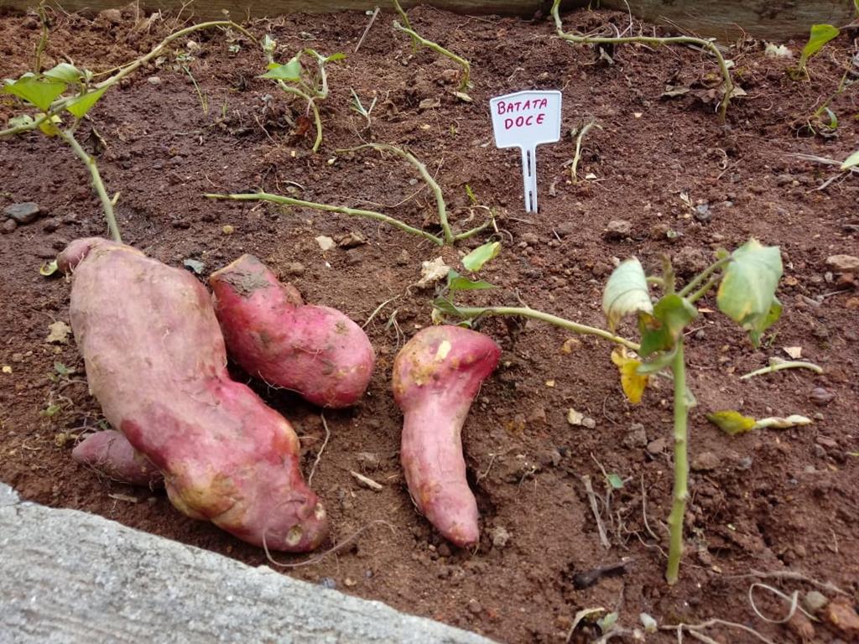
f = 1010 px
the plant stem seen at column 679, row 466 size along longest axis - 0.17 m
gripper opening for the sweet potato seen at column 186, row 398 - 0.09 m
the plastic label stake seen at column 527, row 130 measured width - 0.07 m
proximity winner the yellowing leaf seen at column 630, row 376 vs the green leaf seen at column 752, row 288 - The green leaf
